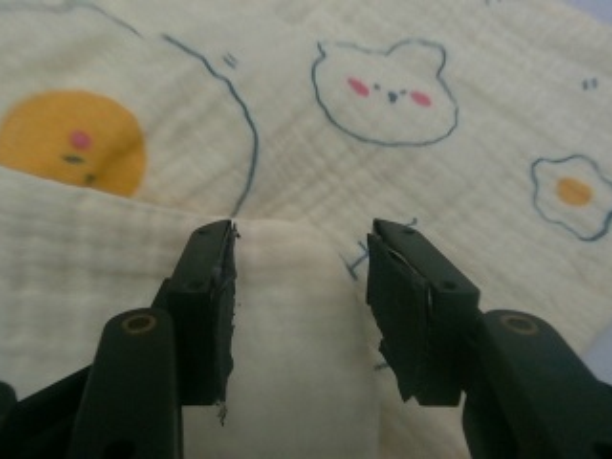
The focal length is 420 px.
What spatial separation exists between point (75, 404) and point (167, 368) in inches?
0.61

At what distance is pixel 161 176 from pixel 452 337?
90 mm

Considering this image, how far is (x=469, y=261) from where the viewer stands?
11.4cm

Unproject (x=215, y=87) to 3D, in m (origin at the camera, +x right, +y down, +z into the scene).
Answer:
(-0.030, -0.047, 0.133)

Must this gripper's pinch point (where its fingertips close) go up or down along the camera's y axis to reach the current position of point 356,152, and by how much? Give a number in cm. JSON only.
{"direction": "up", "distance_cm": 3.0}

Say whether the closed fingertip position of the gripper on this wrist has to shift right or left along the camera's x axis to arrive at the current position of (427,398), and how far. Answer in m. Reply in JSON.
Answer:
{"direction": "right", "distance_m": 0.023}

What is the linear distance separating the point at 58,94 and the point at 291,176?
3.21 inches

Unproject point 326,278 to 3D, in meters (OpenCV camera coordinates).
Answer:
(0.005, 0.012, 0.104)

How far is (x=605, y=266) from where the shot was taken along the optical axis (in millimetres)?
129

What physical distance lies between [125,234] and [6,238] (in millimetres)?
30

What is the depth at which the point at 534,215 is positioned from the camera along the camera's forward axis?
0.134m

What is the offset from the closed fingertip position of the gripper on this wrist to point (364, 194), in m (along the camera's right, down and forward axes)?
(0.018, -0.016, 0.007)

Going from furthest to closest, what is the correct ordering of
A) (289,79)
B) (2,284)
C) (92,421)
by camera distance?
(289,79)
(2,284)
(92,421)

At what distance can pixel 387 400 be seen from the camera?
0.095 m

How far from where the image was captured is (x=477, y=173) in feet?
0.453

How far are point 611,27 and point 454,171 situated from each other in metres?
0.085

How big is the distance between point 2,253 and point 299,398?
8.1cm

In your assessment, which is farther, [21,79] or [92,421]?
[21,79]

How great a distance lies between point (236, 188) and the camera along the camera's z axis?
0.121 metres

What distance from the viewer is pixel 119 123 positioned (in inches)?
4.90

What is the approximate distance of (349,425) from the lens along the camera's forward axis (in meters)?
0.092

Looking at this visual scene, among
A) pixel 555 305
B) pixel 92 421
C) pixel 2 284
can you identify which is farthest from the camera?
pixel 555 305

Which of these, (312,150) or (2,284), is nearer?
(2,284)

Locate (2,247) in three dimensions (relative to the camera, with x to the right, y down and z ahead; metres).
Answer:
(-0.077, 0.005, 0.098)

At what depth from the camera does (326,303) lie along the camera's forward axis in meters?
0.101

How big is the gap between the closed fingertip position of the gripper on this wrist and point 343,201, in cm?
2.0

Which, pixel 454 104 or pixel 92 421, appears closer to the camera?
pixel 92 421
